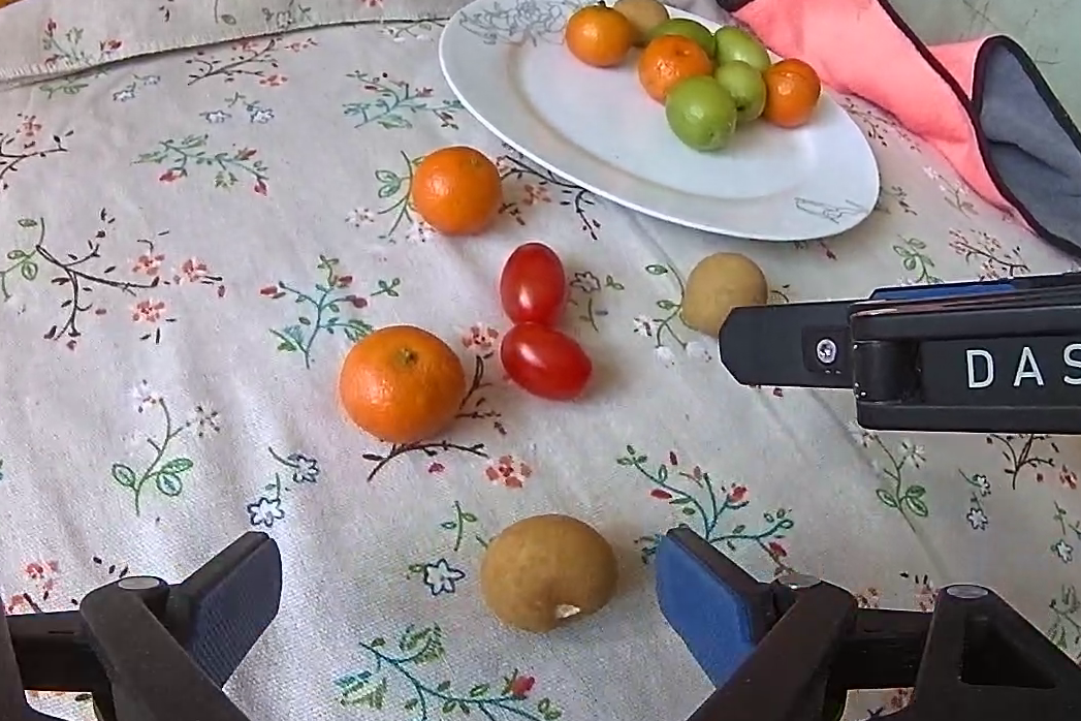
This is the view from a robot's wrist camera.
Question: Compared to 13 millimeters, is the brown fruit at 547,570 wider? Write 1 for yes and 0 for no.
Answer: 1

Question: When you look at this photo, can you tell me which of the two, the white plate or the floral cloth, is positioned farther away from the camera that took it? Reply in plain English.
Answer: Farther: the white plate

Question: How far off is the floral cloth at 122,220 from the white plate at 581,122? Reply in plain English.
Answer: About 184 millimeters apart.

